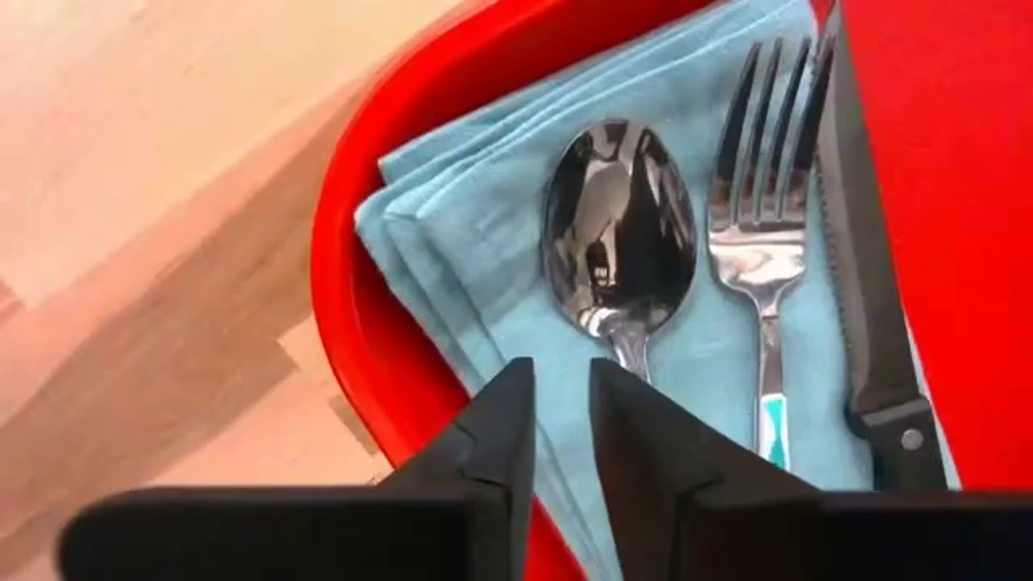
Cutting the print down the middle and keeping only the left piece, would you still have most of the teal handle?
Answer:
no
Which side edge of the image is the teal handle not close to, right or left?
Answer:
left
